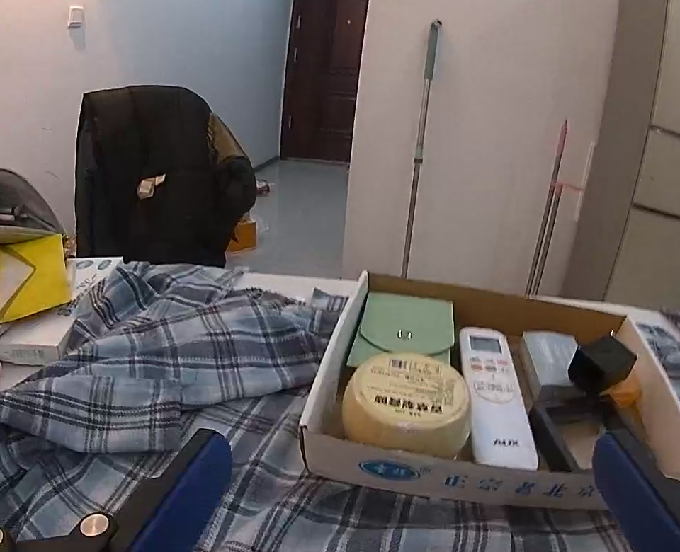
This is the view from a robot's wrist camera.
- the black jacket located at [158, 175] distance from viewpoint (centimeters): 131
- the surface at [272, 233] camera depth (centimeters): 256
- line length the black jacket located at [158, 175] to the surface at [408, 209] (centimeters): 95
